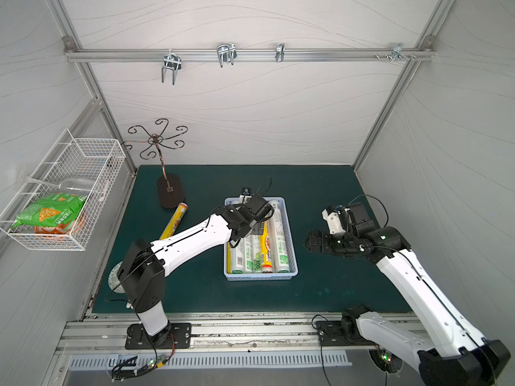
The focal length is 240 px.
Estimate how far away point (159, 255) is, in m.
0.459
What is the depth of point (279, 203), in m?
1.008
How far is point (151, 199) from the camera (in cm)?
108.8
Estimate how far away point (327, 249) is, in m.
0.664
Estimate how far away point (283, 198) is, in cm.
101.1
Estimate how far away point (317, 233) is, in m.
0.691
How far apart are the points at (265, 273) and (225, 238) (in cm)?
36.3
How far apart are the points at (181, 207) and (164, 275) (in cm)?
61.2
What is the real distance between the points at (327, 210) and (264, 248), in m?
0.268
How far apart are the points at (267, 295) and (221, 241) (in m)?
0.405
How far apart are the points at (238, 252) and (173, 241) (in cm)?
40.7
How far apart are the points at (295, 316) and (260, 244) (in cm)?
26.7
